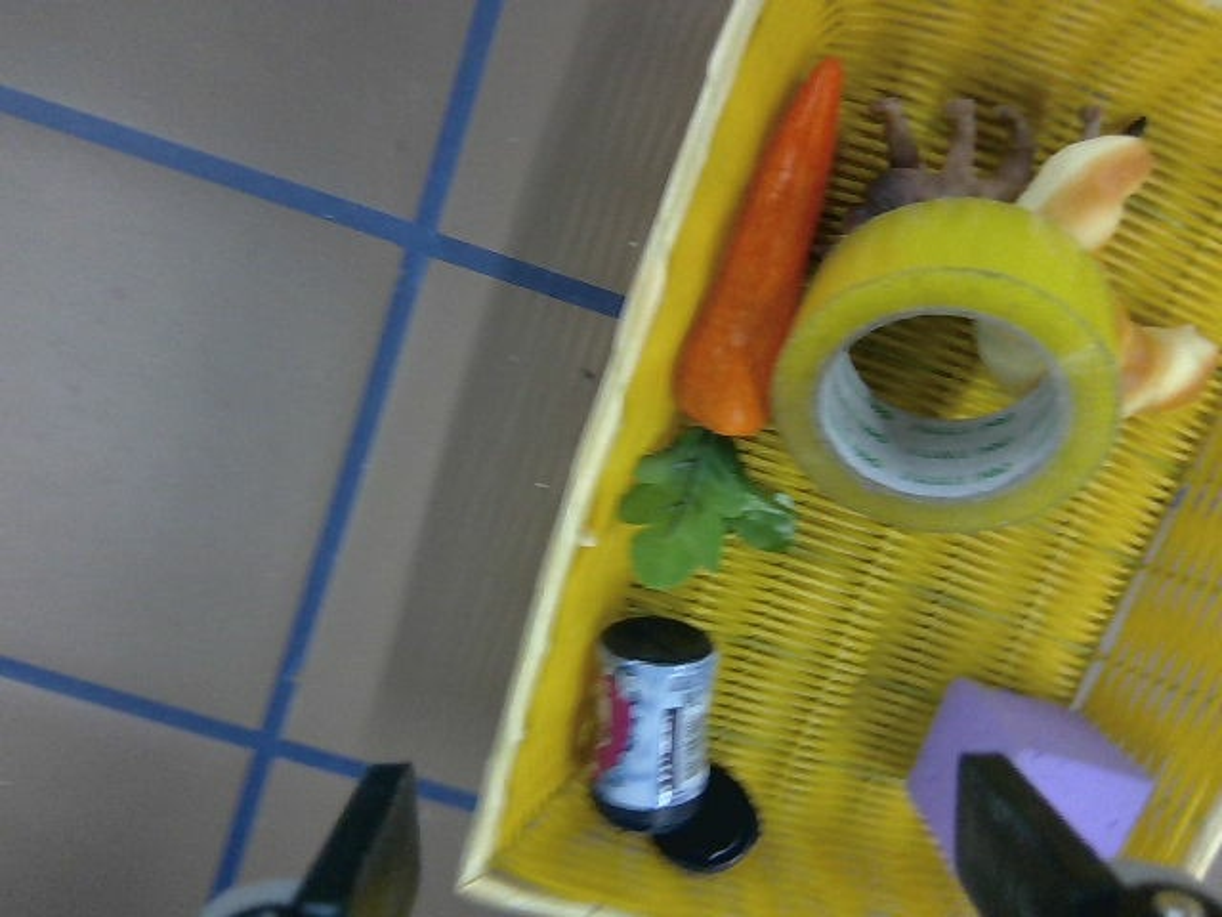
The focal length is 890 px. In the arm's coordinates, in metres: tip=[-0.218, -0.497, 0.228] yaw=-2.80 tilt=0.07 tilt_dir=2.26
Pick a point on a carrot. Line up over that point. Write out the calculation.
Carrot: pixel (732, 348)
Spot straight below the gripper: (637, 536)
Gap right in the picture ≈ 0.038 m
Gap up in the picture ≈ 0.067 m
Picture right, in the arm's axes = (cos(yaw), sin(yaw)) = (cos(-2.80), sin(-2.80)) = (-0.942, -0.335)
Picture up, in the arm's axes = (-sin(yaw), cos(yaw)) = (0.335, -0.942)
Move = gap right * picture right + gap up * picture up = 0.038 * (-0.942, -0.335) + 0.067 * (0.335, -0.942) = (-0.013, -0.076) m
New position = tip + move = (-0.218, -0.497) + (-0.013, -0.076) = (-0.231, -0.573) m
Length of the move = sqrt((-0.013)^2 + (-0.076)^2) = 0.077 m
Lined up before moving (within 0.02 m)? 0.077 >= 0.02, so no
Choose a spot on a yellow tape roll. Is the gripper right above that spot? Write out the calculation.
Yellow tape roll: pixel (978, 258)
Spot straight below the gripper: (637, 536)
Gap right in the picture ≈ 0.106 m
Gap up in the picture ≈ 0.095 m
Picture right, in the arm's axes = (cos(yaw), sin(yaw)) = (cos(-2.80), sin(-2.80)) = (-0.942, -0.335)
Picture up, in the arm's axes = (-sin(yaw), cos(yaw)) = (0.335, -0.942)
Move = gap right * picture right + gap up * picture up = 0.106 * (-0.942, -0.335) + 0.095 * (0.335, -0.942) = (-0.068, -0.125) m
New position = tip + move = (-0.218, -0.497) + (-0.068, -0.125) = (-0.286, -0.622) m
Length of the move = sqrt((-0.068)^2 + (-0.125)^2) = 0.142 m
Lined up (within 0.02 m)? 0.142 >= 0.02, so no
